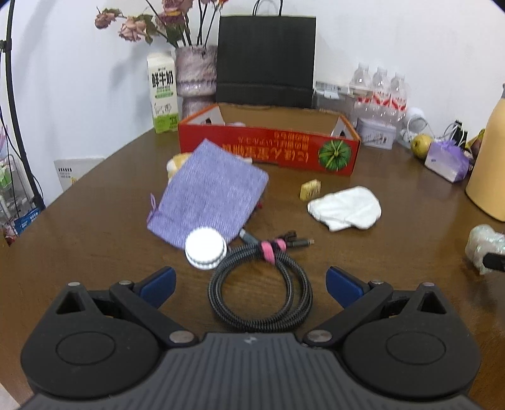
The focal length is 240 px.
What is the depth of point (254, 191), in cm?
26.8
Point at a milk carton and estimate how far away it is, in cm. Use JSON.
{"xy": [160, 63], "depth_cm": 49.7}
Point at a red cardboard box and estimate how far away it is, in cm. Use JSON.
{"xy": [314, 140], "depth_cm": 36.6}
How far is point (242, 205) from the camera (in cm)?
25.3
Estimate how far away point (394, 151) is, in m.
0.54
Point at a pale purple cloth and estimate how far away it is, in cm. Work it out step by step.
Location: (216, 191)
Endpoints: (171, 180), (244, 223)
Size in pixels = √((244 - 171)² + (223 - 180)²) = 85 px
Real size ≈ 9.2 cm
Distance from the camera = focal length × real size / size in pixels = 240 × 9.2 / 85 = 26.0 cm
